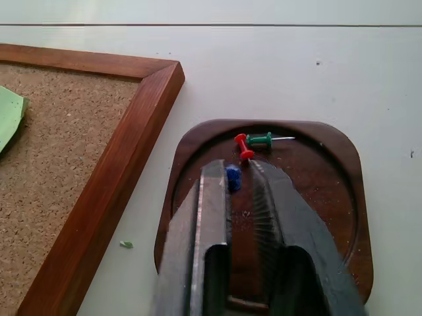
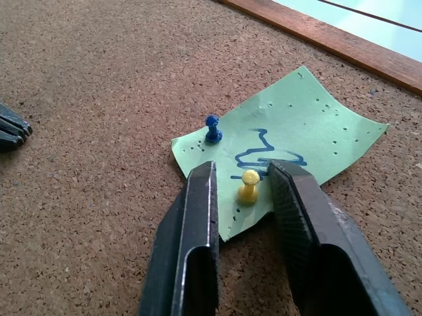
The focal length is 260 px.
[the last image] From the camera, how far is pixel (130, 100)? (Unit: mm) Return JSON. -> {"result_mm": 135}
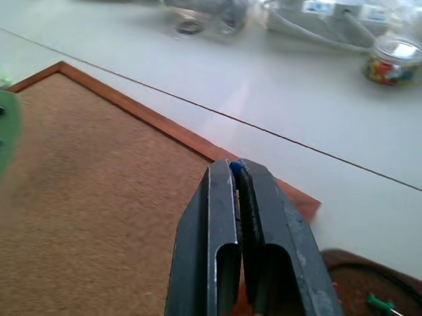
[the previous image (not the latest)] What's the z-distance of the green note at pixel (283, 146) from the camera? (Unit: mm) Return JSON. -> {"result_mm": 110}
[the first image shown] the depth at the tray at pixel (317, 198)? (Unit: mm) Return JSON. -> {"result_mm": 117}
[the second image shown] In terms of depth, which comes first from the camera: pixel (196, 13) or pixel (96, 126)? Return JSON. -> {"result": "pixel (96, 126)"}
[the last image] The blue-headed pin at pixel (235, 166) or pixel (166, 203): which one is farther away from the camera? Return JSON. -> {"result": "pixel (166, 203)"}
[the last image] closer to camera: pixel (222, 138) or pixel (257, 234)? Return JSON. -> {"result": "pixel (257, 234)"}
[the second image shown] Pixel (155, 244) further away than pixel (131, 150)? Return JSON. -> {"result": false}
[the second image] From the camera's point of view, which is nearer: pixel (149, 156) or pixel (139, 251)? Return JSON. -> {"result": "pixel (139, 251)"}
